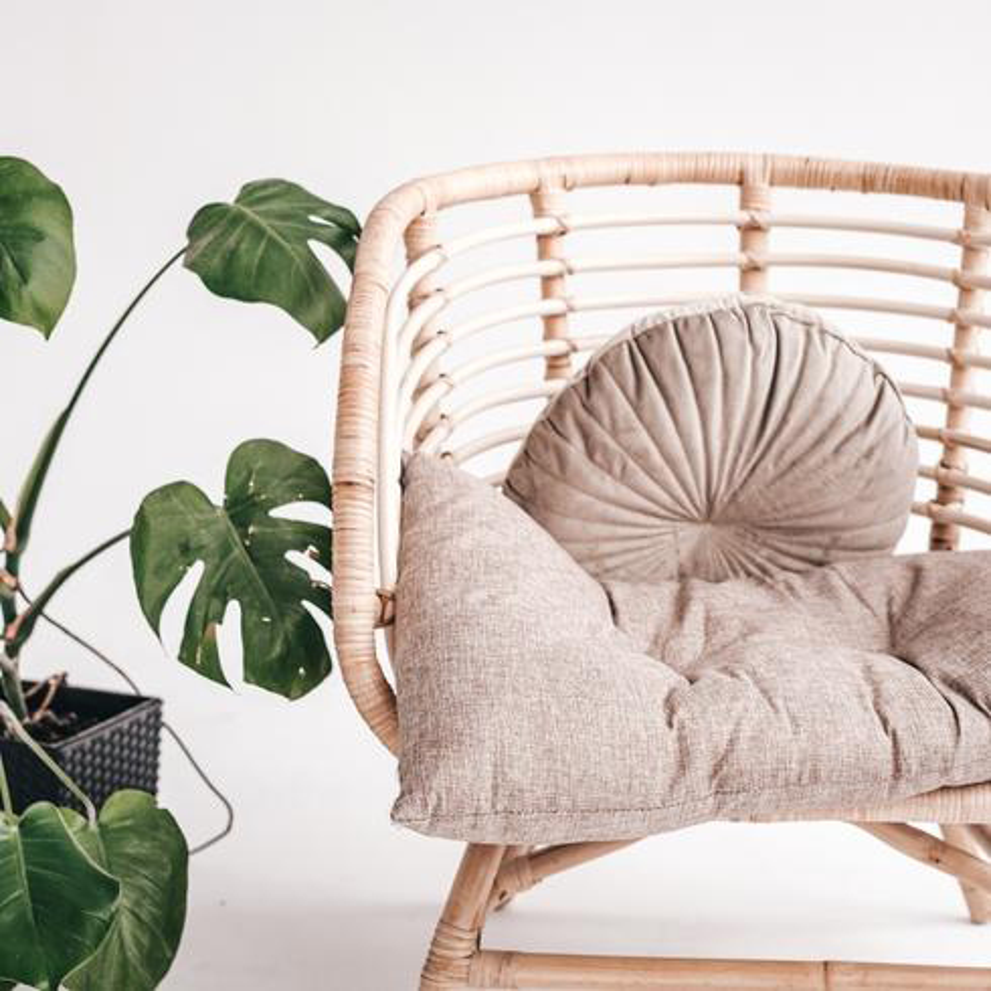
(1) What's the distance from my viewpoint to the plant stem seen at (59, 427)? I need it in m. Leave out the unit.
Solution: 2.64
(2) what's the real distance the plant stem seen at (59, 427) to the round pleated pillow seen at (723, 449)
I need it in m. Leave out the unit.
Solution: 0.66
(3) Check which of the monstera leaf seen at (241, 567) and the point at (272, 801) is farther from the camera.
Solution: point at (272, 801)
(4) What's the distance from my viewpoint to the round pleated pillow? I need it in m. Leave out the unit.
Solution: 2.68
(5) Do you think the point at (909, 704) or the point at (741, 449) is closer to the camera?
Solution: point at (909, 704)
